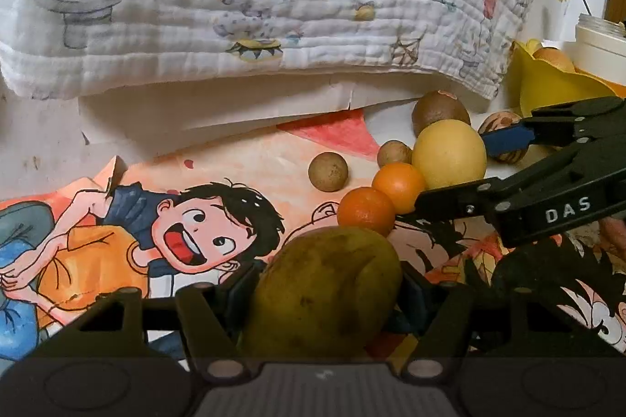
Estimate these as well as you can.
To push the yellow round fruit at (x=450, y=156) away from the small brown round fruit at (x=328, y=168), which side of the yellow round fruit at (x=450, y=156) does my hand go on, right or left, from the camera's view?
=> left
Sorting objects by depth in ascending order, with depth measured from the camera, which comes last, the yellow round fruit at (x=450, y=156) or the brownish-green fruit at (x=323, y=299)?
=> the yellow round fruit
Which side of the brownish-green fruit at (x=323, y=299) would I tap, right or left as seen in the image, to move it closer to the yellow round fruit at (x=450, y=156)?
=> left
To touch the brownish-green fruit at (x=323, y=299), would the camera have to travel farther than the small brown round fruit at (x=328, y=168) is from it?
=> no
